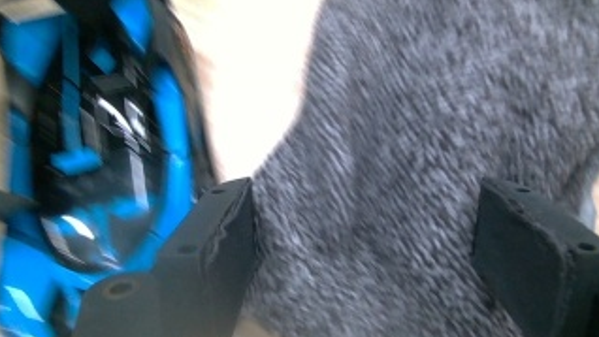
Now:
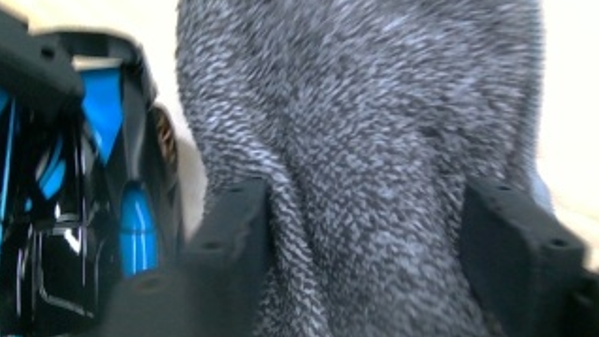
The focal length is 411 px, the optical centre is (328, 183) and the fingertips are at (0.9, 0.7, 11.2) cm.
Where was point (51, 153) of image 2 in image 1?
[104, 51]
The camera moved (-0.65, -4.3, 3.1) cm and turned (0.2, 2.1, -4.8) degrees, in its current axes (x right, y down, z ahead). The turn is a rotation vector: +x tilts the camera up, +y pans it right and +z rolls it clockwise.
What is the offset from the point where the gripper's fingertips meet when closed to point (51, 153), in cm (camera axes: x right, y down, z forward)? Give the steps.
Same point in image 1: (104, 51)
Lens distortion: small
Corrected for the turn = (104, 51) rotated by (-0.2, -2.1, 4.8) degrees = (96, 31)
Parallax in y = 31 - 153 = -122 px
Pixels from centre = 31 - 183 = -152 px
Depth = (focal length * move down - pixels from centre * move ahead) / parallax = (411 * (-4.3) - (-152) * 3.1) / (-122) = (-1767.3 - (-471.2)) / (-122) = -1296.1 / (-122) = 10.6 cm
Right of the camera = (x - centre x) * depth / focal length = (51 - 328) * 10.6 / 411 = -7.1 cm
Down from the camera = (y - centre y) * depth / focal length = (153 - 183) * 10.6 / 411 = -0.8 cm
Offset = (right, down, depth) - fingertips = (-7.1, -0.8, 10.6) - (0.9, 0.7, 11.2) = (-8.0, -1.5, -0.6) cm
Between the fingers? no
